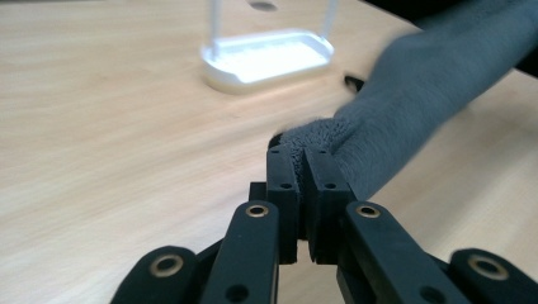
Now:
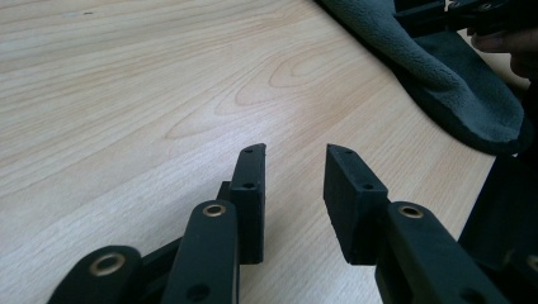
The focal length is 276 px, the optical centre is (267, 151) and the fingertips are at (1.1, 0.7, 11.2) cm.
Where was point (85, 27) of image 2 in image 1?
[236, 126]
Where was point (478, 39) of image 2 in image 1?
out of view
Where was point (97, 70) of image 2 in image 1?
[244, 156]
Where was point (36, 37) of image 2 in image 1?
[209, 135]
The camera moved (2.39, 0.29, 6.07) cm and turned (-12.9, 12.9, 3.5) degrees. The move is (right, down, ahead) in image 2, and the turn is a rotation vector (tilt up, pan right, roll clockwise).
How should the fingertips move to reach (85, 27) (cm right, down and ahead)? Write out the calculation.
Same point in image 1: (236, 126)
Lens distortion: small
Without the rotation = (236, 126) rotated by (12.9, -12.9, -3.5) degrees = (163, 62)
Shift in x = 163 - 85 = 78 px
Pixels from centre = 163 - 267 = -104 px
Depth = (focal length * move right - pixels from centre * move ahead) / shift = (276 * 2.39 - (-104) * 6.07) / 78 = (659.64 - (-631.28)) / 78 = 1290.92 / 78 = 16.6 cm
Right of the camera: about -11.1 cm
Down from the camera: about -7.6 cm
From the fingertips = (right, down, depth) - fingertips = (-11.1, -7.6, 16.6) - (1.1, 0.7, 11.2) = (-12.2, -8.3, 5.4) cm
Between the fingers? no
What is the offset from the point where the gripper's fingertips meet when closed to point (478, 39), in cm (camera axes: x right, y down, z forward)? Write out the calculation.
Same point in image 1: out of view, so can't triangulate
Estimated depth: about 23.5 cm
Right of the camera: about 18.2 cm
Down from the camera: about -9.7 cm
From the fingertips = (right, down, depth) - fingertips = (18.2, -9.7, 23.5) - (1.1, 0.7, 11.2) = (17.1, -10.4, 12.3) cm
Between the fingers? no
